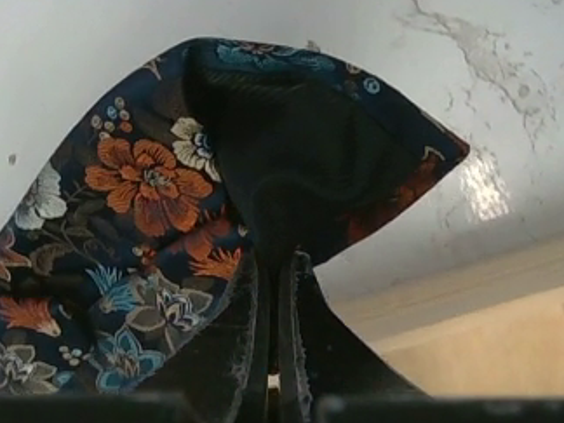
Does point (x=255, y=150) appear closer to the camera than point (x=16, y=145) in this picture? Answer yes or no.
yes
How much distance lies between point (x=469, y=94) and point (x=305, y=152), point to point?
approx. 5.5 inches
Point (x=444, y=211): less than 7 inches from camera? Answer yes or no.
no
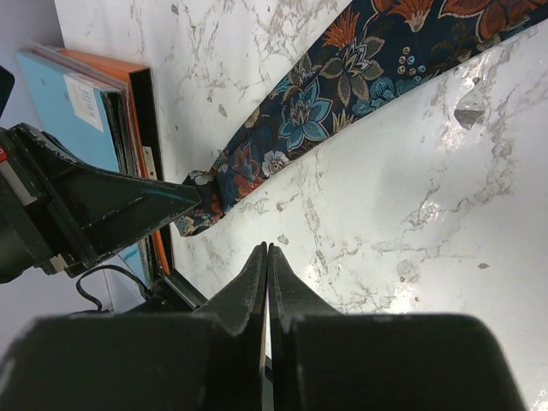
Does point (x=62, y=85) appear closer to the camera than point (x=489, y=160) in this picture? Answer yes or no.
no
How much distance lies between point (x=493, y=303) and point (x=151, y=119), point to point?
approx. 12.0 inches
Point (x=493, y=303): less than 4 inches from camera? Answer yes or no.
no
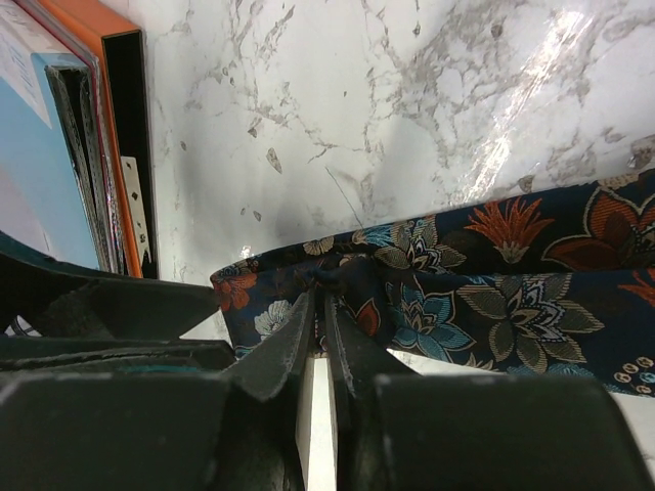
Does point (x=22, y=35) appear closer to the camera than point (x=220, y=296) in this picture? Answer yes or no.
no
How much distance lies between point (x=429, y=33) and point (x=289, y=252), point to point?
approx. 3.8 inches
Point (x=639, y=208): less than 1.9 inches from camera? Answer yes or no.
no
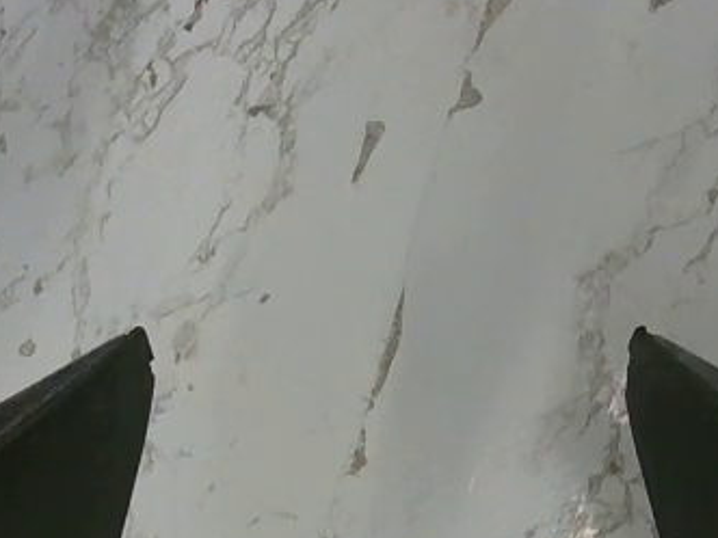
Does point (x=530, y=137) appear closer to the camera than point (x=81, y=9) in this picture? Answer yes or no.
yes
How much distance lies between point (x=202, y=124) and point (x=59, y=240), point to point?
approx. 3.4 inches
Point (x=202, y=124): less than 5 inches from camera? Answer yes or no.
no
